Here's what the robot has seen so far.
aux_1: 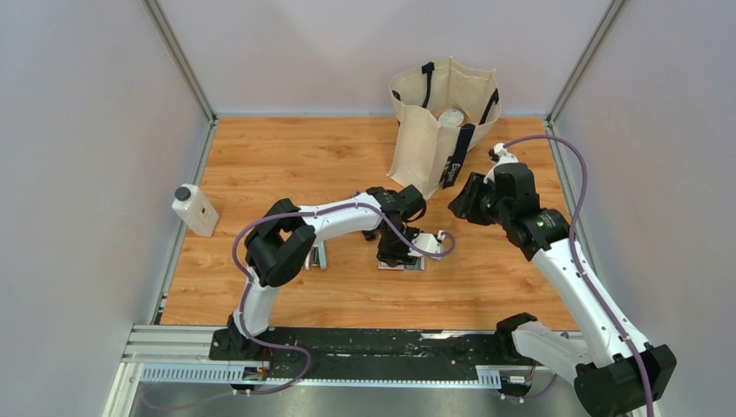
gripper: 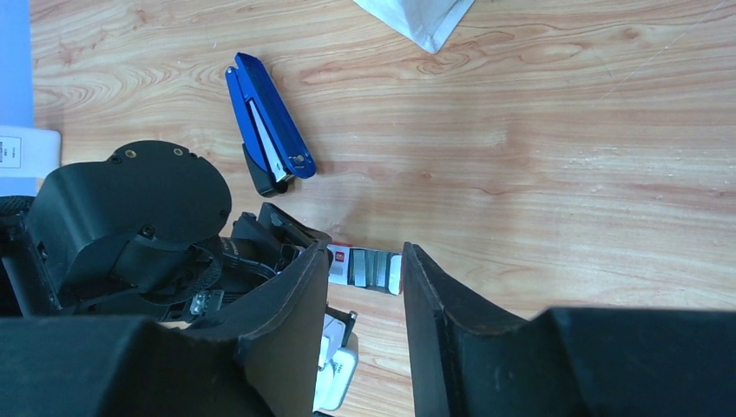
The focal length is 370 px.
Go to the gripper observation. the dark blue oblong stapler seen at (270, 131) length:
5.5 inches
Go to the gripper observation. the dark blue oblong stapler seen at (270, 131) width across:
2.2 inches
